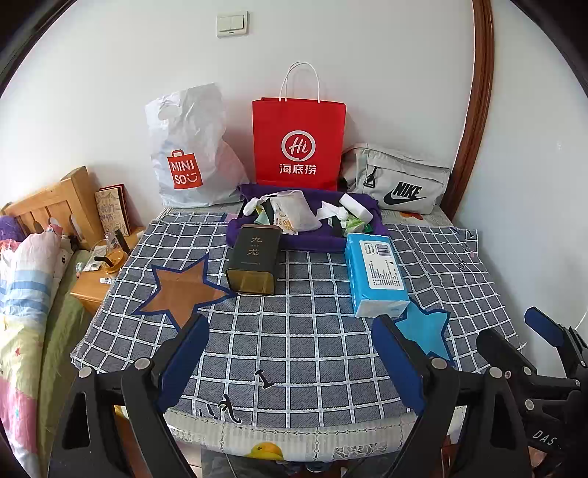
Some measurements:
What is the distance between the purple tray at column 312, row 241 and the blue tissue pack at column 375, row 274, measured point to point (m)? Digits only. 0.149
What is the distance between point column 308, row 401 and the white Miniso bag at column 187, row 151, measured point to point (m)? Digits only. 0.530
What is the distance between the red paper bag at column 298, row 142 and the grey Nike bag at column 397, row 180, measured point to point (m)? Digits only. 0.291
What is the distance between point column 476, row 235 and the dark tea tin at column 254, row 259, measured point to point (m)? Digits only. 0.689
